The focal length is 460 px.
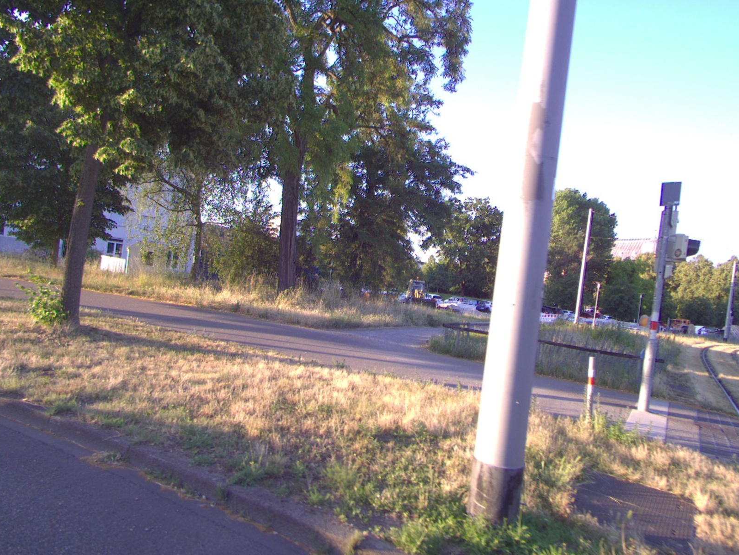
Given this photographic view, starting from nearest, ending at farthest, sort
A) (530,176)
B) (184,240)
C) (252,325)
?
(530,176), (252,325), (184,240)

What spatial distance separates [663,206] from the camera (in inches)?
309

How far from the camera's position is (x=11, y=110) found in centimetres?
755

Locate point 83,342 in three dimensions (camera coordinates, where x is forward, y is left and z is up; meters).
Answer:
(7.24, 4.48, -0.99)

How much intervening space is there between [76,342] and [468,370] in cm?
727

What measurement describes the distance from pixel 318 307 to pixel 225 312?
3184 mm

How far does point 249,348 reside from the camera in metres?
9.28

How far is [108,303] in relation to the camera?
13.5m

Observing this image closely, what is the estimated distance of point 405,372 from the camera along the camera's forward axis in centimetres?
876

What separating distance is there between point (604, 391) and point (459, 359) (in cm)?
328

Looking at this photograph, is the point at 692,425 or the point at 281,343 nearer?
the point at 692,425

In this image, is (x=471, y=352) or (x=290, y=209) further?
(x=290, y=209)

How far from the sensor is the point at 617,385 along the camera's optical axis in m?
9.69

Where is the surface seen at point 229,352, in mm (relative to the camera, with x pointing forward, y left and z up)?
(8278, 2532, -1304)

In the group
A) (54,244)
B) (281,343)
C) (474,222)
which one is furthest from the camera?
(474,222)

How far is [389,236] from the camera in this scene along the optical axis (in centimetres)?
2538

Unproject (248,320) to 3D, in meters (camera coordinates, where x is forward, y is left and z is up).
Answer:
(13.31, 3.52, -1.19)

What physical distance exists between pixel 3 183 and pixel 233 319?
34.6ft

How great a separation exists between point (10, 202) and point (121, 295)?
574 cm

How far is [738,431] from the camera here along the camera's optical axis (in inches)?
288

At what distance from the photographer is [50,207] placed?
17905mm

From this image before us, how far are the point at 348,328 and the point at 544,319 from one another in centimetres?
1126

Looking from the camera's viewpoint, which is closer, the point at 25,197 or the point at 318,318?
the point at 318,318
